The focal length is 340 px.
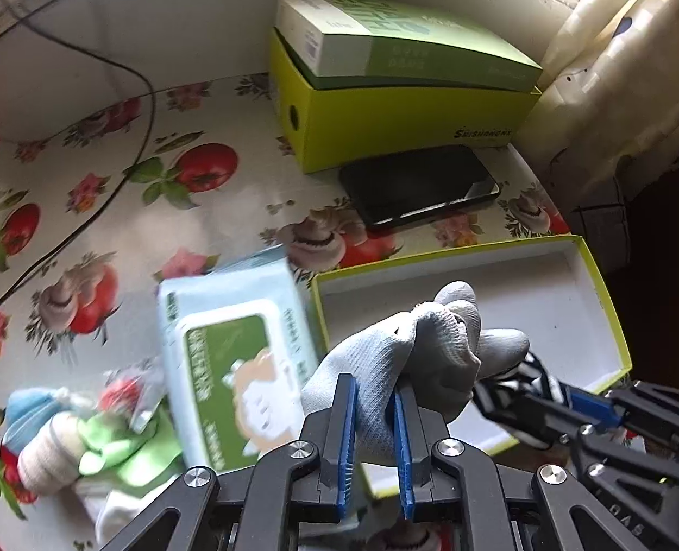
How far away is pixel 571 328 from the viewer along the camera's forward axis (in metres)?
0.270

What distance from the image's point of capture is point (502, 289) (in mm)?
281

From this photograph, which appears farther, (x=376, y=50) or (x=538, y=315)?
(x=538, y=315)

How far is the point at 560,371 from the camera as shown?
24.9 centimetres

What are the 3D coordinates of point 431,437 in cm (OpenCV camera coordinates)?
(2.4, 4.2, 7.8)

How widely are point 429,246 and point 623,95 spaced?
13.60 inches

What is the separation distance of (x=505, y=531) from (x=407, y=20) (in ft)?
1.108

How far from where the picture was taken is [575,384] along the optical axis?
24.5 centimetres

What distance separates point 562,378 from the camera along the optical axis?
9.71 inches

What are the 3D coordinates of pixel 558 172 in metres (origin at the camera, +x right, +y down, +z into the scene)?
(0.329, -0.166, 0.415)

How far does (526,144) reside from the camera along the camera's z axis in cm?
37.8

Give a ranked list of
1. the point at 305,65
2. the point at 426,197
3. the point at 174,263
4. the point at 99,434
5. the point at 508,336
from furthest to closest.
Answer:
the point at 426,197
the point at 174,263
the point at 305,65
the point at 99,434
the point at 508,336

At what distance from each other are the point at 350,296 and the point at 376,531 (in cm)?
18.2

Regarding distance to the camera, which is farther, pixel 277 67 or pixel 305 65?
pixel 277 67

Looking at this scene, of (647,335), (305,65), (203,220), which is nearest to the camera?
(305,65)

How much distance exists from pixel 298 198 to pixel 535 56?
1.279 ft

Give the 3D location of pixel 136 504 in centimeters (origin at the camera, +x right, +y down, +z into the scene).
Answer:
(-12.2, 12.7, 13.2)

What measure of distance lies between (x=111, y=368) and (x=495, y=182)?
0.410 metres

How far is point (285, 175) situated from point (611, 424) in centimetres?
32.2

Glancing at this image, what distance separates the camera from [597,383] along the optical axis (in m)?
0.246

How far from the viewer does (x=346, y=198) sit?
303mm

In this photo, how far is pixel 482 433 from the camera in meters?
0.221

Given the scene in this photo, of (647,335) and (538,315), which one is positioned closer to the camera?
(538,315)
